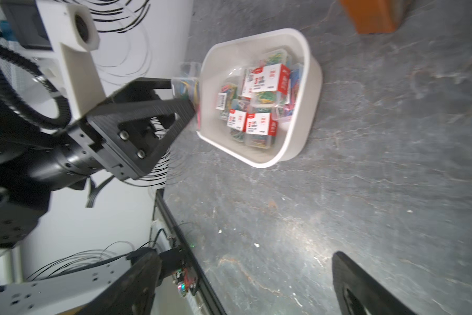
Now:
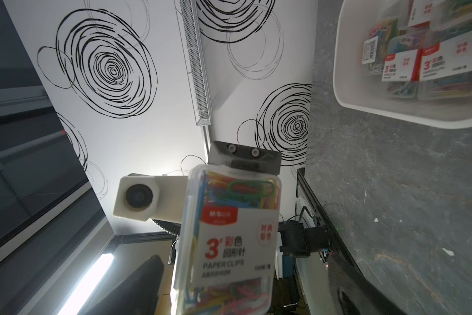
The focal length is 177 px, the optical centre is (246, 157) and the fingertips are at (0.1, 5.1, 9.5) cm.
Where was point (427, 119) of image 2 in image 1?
[247, 159]
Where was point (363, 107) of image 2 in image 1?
[214, 142]
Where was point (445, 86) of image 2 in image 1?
[257, 140]
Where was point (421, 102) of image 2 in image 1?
[246, 146]
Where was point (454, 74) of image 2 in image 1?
[260, 134]
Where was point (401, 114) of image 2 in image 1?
[235, 153]
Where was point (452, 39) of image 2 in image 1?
[259, 114]
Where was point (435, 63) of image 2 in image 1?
[253, 124]
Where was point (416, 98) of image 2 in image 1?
[244, 143]
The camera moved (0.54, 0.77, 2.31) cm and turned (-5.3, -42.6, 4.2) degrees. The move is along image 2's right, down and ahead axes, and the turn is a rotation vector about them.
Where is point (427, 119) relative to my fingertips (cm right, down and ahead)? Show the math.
In image 1: (247, 159)
Lens distortion: small
Without the rotation = (247, 159) rotated by (5.3, 42.6, -4.2) degrees = (410, 133)
Disparity in x = 410 - 427 = -17 px
Pixels from centre = 410 - 246 = 164 px
Depth = (focal length * move right - pixels from centre * move ahead) / disparity = (177 * 0.54 - 164 * 2.31) / (-17) = (95.58 - 378.84) / (-17) = -283.26 / (-17) = 16.7 cm
Right of the camera: about 17.2 cm
Down from the camera: about -3.3 cm
Offset = (right, down, depth) - fingertips = (17.2, -3.3, 16.7) - (0.1, 5.1, 9.5) = (17.1, -8.4, 7.2) cm
If I closed now, would that point be between the fingertips? no
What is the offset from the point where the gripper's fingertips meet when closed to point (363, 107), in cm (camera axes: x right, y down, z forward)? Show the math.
In image 1: (214, 142)
Lens distortion: small, but non-square pixels can throw off triangulation
Depth: about 24.7 cm
Right of the camera: about 16.4 cm
Down from the camera: about -6.5 cm
Offset = (right, down, depth) - fingertips = (16.4, -6.5, 24.7) - (0.1, 5.1, 9.5) = (16.3, -11.6, 15.2) cm
If I closed now, would that point be between the fingertips? no
